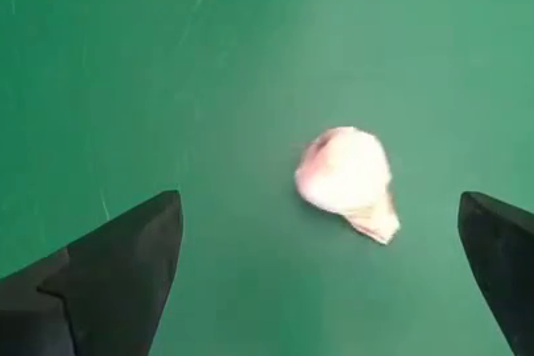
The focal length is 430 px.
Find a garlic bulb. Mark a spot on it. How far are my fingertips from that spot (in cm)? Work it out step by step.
Where the fingertips would meet: at (322, 211), depth: about 10.9 cm
Garlic bulb: at (342, 176), depth: about 19.5 cm
Forward = object depth - fingertip depth = 19.5 - 10.9 = 8.6 cm
Right of the fingertips: about 1.7 cm
Down from the fingertips: about -0.2 cm
Distance = sqrt(forward^2 + right^2 + down^2) = sqrt(8.6^2 + 1.7^2 + (-0.2)^2) = 8.8 cm
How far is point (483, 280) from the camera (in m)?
0.093
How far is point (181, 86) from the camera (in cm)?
25.3
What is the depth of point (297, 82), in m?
0.252
